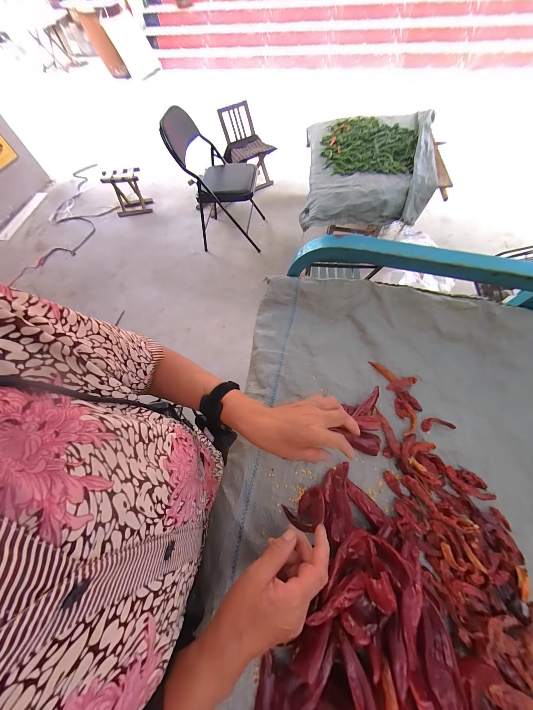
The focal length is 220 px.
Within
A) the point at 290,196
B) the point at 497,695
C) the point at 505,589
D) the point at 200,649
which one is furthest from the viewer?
the point at 290,196

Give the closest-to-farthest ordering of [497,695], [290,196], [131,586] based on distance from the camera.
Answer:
1. [131,586]
2. [497,695]
3. [290,196]

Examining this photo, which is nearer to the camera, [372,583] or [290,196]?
[372,583]

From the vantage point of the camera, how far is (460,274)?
1.315ft

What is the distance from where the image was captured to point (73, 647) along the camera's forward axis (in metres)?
0.139

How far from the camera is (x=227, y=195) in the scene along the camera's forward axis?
4.727 ft

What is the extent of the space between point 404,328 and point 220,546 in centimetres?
50.0

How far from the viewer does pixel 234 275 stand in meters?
1.730

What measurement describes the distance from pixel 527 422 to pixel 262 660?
530 millimetres

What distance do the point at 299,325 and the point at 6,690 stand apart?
1.571 ft

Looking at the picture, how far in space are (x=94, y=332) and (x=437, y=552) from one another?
0.523 meters

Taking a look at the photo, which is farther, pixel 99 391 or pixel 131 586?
pixel 99 391

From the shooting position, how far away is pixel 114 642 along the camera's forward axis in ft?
0.527

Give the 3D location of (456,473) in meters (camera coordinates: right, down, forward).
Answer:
(0.304, 0.189, 0.358)

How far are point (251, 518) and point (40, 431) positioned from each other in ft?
1.001

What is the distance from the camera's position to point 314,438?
28.3 cm

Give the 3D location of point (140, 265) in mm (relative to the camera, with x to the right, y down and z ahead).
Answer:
(-965, -688, 1723)

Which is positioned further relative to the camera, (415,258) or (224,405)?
(415,258)

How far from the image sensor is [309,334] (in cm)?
47.2

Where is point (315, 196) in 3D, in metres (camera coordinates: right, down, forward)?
(0.308, -0.998, 1.407)

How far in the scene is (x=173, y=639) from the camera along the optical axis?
0.214 m

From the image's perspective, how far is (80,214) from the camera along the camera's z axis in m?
1.953

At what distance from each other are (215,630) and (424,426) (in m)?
0.392
